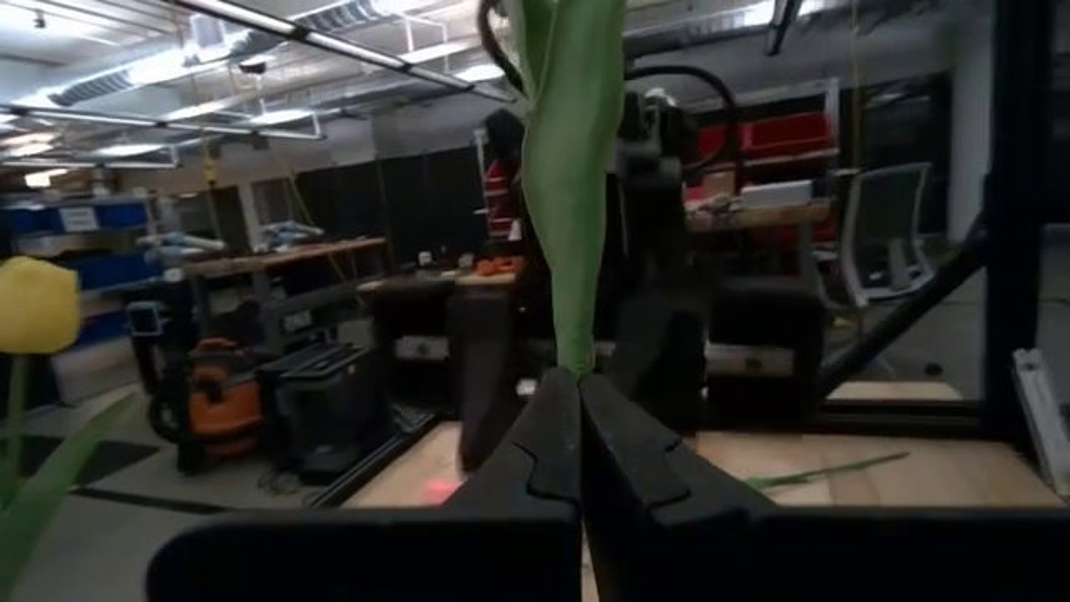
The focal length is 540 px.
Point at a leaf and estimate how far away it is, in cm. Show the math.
Pixel: (577, 111)
Endpoints: (521, 179), (604, 188)
Size in the image = sqrt((604 - 521)^2 + (188 - 179)^2) = 83 px
Real size ≈ 1.7 cm
Distance from the camera = focal length * real size / size in the image = 540 * 1.7 / 83 = 11.1 cm
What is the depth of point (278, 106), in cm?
497.9
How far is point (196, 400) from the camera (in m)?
2.718
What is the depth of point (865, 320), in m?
3.276
